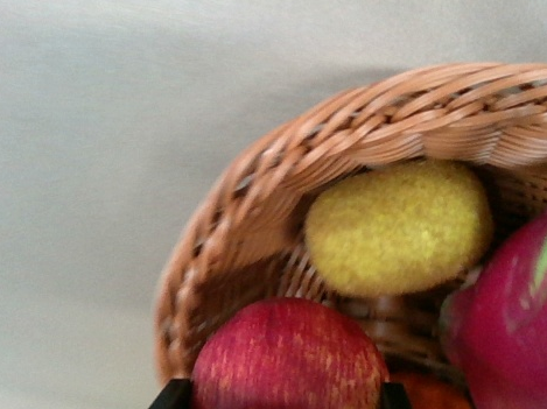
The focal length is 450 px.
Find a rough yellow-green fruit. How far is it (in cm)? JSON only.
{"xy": [397, 230], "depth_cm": 14.7}
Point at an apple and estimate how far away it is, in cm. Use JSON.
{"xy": [288, 379], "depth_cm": 13.6}
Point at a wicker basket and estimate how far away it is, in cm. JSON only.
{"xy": [516, 120], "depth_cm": 13.6}
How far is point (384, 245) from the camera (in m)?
0.148
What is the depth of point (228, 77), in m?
0.202
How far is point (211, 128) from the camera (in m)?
0.212
